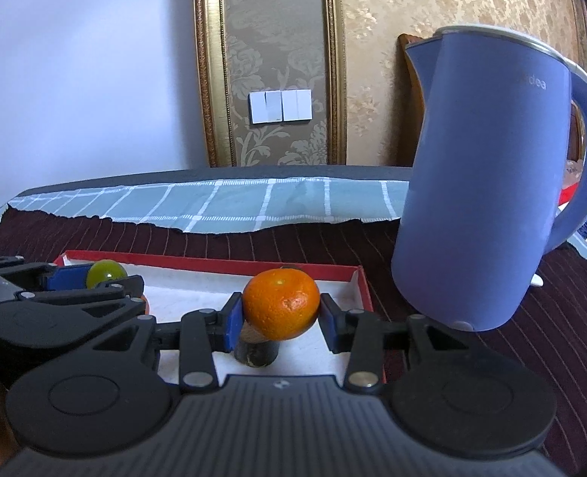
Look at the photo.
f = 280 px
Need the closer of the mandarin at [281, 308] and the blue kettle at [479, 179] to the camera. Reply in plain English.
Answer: When the mandarin at [281, 308] and the blue kettle at [479, 179] are compared by distance to the camera, the closer is the mandarin.
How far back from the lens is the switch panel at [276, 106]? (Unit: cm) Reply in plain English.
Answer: The distance from the camera to the switch panel at [276, 106] is 71.8 centimetres.
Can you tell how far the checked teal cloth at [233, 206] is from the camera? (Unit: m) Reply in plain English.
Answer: In camera coordinates, the checked teal cloth at [233, 206] has a depth of 0.403 metres.
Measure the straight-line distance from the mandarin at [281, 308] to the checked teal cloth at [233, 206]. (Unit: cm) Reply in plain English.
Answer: The distance separating the mandarin at [281, 308] and the checked teal cloth at [233, 206] is roughly 30.1 centimetres.
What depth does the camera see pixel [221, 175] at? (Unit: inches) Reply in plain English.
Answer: In camera coordinates, pixel [221, 175] has a depth of 19.5 inches.
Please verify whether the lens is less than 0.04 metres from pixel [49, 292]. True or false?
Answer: false
